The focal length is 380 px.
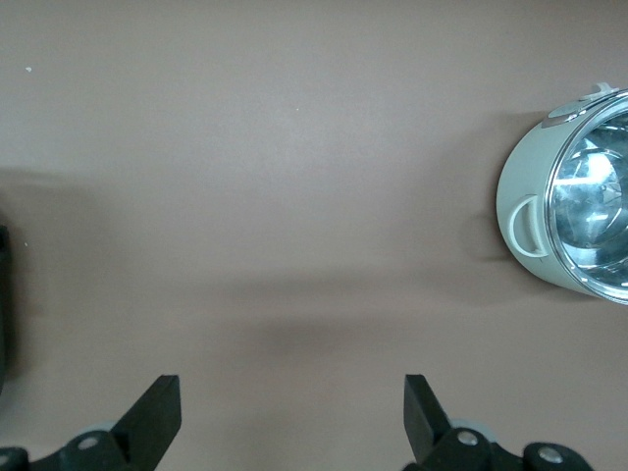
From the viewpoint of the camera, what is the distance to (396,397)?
0.583 metres

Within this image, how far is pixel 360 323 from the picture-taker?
56.9 cm

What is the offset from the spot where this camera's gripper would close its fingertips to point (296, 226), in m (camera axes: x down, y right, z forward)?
(-0.082, -0.019, 0.386)

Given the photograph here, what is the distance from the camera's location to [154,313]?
22.24 inches

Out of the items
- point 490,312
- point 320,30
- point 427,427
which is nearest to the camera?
point 427,427

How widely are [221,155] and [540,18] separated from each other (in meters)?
0.480

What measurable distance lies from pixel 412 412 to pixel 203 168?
475 millimetres

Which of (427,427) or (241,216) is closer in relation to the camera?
(427,427)

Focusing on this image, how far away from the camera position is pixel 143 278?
55.8cm

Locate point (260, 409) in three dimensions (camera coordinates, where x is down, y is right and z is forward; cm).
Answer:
(26.2, -8.7, 58.4)

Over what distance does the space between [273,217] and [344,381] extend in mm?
271

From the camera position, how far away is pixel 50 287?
56.0 centimetres

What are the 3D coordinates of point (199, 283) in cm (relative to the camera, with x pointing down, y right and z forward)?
(6.4, -17.3, 56.0)

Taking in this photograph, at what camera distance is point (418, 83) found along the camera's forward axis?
0.528 metres

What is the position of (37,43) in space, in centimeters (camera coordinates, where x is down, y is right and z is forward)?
(-26.9, -38.3, 51.9)

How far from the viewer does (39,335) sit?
56.8 centimetres

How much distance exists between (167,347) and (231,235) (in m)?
0.199

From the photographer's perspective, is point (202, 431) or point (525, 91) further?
point (202, 431)

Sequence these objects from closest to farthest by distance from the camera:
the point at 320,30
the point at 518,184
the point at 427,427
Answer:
the point at 427,427, the point at 518,184, the point at 320,30

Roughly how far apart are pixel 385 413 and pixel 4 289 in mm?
602

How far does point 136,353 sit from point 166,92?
38.6 centimetres

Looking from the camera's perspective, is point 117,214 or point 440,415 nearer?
point 440,415

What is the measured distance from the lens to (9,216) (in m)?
0.547

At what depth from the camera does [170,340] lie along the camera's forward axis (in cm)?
57.0

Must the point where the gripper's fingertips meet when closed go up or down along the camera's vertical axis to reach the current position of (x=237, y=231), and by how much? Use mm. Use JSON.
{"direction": "up", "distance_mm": 75}

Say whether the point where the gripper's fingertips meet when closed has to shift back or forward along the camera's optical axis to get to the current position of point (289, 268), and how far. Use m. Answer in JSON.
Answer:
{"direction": "forward", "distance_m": 0.393}

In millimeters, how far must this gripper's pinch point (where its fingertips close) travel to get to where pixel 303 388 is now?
447
